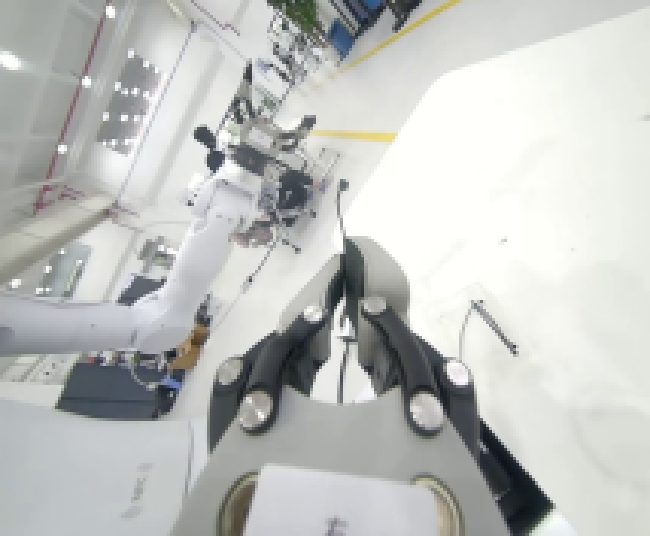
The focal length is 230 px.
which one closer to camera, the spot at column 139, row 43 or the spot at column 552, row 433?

spot at column 552, row 433

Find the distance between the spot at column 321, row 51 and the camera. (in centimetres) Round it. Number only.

479

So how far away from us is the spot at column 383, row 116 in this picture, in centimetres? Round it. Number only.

236

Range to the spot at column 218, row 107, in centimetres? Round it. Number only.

603

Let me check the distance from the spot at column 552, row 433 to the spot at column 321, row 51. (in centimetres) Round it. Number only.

638

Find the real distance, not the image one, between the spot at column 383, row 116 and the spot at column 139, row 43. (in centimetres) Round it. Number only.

678

